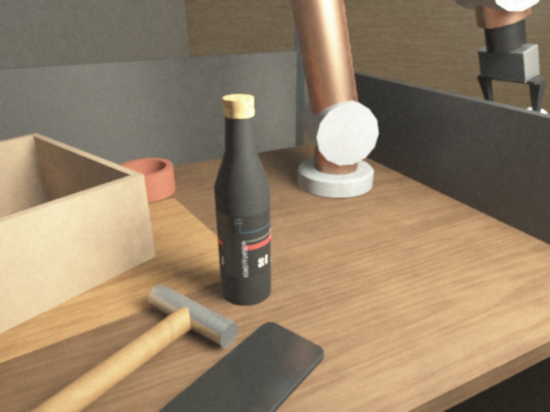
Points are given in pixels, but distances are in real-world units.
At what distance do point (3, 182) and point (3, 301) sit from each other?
312mm

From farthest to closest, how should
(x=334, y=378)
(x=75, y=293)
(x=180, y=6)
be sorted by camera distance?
(x=180, y=6) > (x=75, y=293) > (x=334, y=378)

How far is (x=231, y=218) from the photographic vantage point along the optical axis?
0.451m

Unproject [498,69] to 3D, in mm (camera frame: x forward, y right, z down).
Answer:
(774, 397, -243)

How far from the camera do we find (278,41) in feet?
13.211

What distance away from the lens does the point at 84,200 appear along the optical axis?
49.2 centimetres

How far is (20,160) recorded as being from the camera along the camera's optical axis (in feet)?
2.297

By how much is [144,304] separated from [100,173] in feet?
0.666

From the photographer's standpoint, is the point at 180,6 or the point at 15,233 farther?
the point at 180,6

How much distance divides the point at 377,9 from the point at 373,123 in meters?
3.284

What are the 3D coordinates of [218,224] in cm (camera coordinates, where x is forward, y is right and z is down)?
(46.8, -6.1, 2.0)

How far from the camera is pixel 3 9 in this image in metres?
2.679

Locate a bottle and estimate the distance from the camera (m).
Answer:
(242, 209), 0.445 m

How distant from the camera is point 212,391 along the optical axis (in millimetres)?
380

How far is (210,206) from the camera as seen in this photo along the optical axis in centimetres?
73.9

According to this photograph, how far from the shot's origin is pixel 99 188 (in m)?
0.505

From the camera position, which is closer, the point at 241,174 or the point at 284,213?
the point at 241,174

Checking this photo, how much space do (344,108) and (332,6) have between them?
0.153 meters
